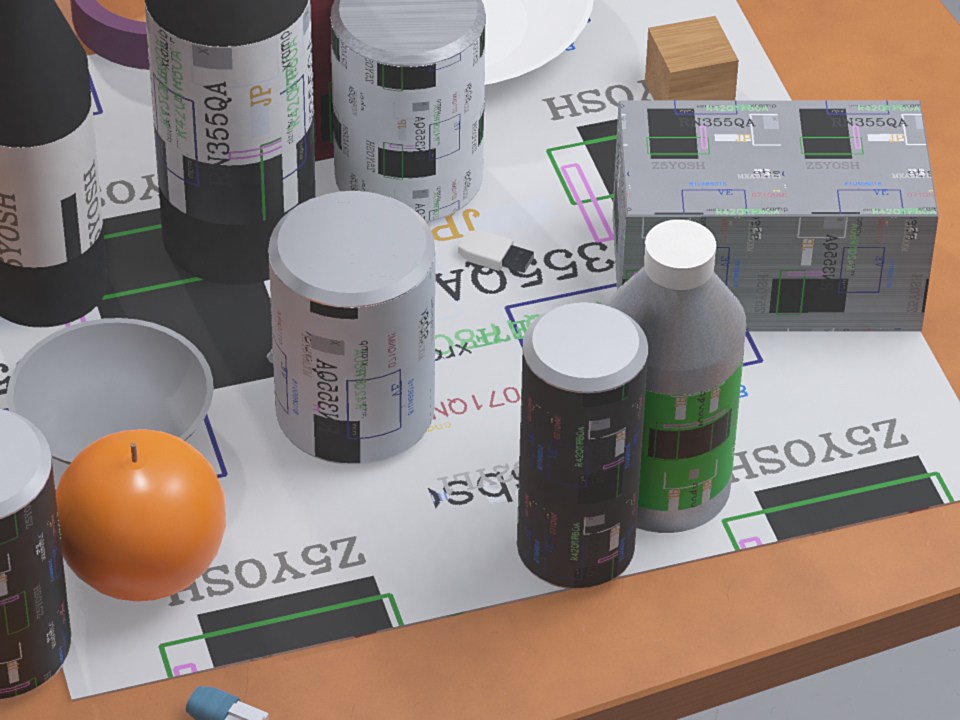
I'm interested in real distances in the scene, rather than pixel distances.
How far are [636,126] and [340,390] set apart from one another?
0.206 meters

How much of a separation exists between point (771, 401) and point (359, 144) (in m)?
0.236

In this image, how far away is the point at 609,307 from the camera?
1.464m

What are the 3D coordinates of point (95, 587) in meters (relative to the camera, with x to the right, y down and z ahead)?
(-0.167, 0.099, 1.497)

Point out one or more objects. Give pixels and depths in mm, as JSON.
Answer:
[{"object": "bottle", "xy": [685, 377], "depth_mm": 1482}, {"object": "cube", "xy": [691, 62], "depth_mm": 1728}]

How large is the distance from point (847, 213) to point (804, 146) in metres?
0.049

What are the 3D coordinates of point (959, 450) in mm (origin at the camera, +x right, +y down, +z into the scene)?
(222, 42, 1592)

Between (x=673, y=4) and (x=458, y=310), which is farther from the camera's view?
(x=673, y=4)

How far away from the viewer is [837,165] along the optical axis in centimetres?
161.5

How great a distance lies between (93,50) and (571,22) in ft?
0.814

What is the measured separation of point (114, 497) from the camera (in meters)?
1.476

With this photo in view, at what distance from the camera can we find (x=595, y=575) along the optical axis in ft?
4.984

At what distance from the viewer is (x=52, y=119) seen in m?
1.553

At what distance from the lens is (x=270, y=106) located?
1.589 m

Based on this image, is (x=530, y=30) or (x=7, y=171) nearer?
(x=7, y=171)

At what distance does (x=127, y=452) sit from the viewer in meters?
1.489

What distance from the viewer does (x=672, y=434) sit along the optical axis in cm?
150.7
